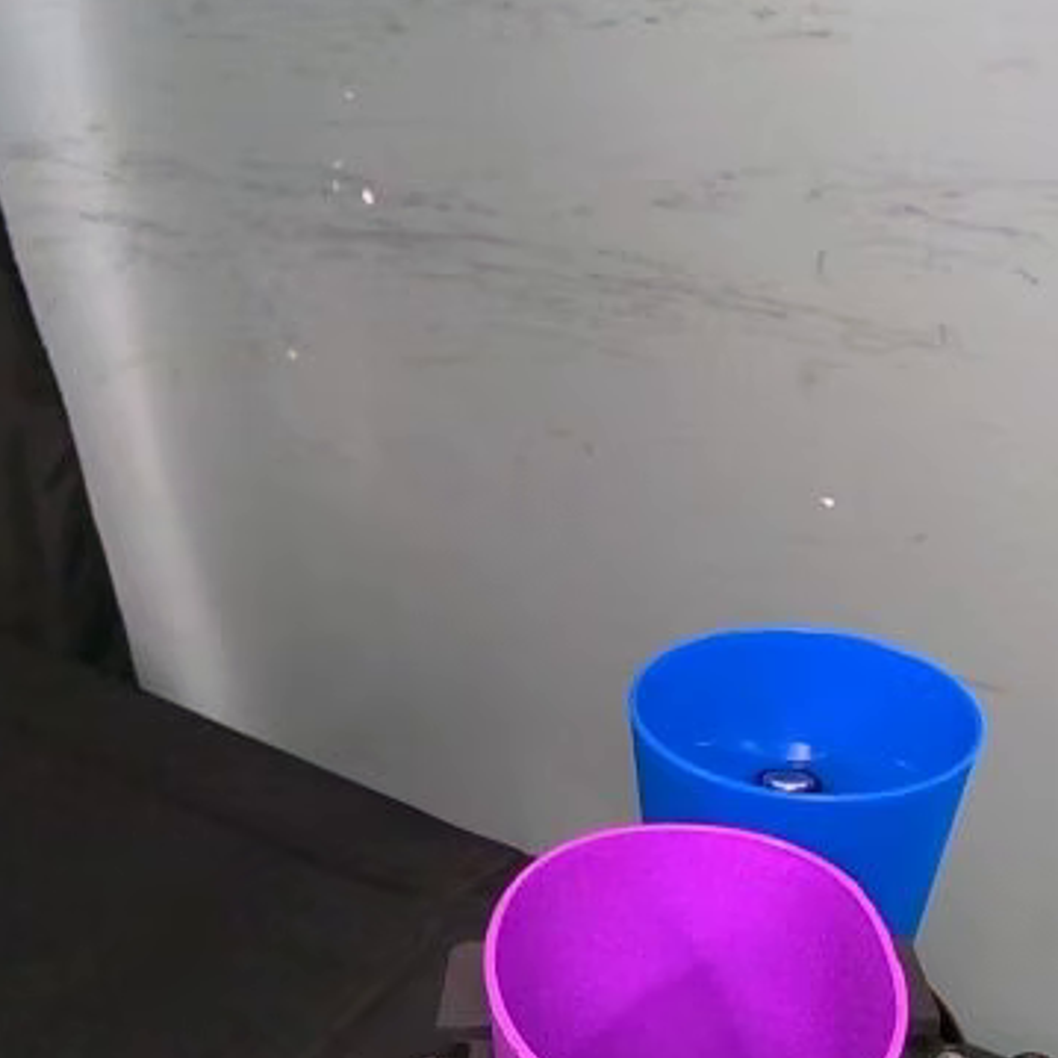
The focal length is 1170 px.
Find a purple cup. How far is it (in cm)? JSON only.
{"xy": [694, 979], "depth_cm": 15.7}
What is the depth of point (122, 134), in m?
0.832
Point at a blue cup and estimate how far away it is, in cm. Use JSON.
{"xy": [817, 738], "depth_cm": 23.7}
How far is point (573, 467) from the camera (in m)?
0.736
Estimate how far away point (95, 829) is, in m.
0.461
